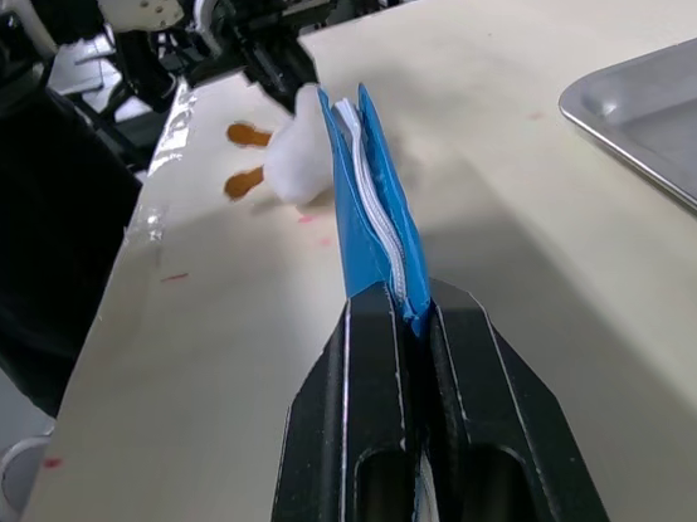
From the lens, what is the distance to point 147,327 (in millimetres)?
256

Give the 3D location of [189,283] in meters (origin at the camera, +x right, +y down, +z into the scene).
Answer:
(-0.089, 0.013, 0.277)

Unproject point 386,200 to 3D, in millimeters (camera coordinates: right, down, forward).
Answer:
(9, -14, 116)

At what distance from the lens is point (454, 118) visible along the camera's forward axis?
34.6 centimetres

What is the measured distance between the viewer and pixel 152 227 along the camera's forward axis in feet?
1.14

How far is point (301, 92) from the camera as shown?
301 millimetres

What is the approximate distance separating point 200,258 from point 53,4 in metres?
0.19

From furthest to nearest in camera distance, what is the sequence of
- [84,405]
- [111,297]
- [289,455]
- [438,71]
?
[438,71]
[111,297]
[84,405]
[289,455]

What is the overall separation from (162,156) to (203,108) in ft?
0.40

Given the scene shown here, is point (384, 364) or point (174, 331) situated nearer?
point (384, 364)

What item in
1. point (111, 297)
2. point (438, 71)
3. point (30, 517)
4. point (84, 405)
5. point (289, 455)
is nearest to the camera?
point (289, 455)

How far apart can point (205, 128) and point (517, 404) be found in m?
0.48

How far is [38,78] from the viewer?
359mm

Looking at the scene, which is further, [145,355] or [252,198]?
[252,198]

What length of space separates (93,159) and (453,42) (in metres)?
0.64

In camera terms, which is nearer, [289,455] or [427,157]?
[289,455]

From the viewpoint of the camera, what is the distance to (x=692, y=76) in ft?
0.94

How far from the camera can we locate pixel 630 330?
6.83 inches

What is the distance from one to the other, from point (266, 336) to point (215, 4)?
0.725 ft

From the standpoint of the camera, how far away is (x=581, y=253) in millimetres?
210

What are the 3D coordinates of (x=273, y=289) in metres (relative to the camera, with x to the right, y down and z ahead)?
(-0.038, 0.014, 0.250)

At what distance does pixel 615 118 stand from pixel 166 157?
1.193 feet

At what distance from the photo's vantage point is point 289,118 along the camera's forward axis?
44.9 centimetres
